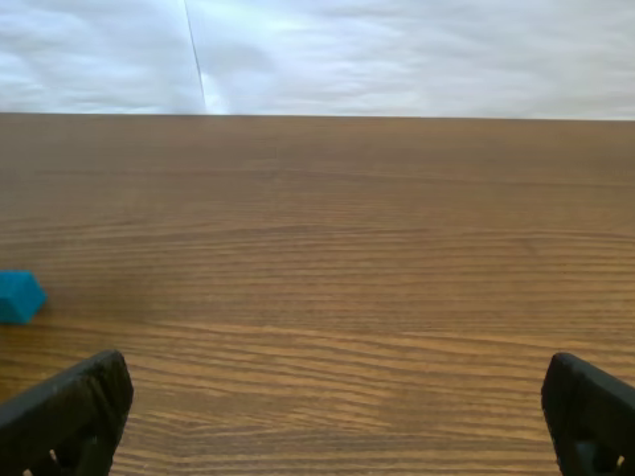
the blue cube near [11, 296] lateral offset from jaws = left by 228 millimeters
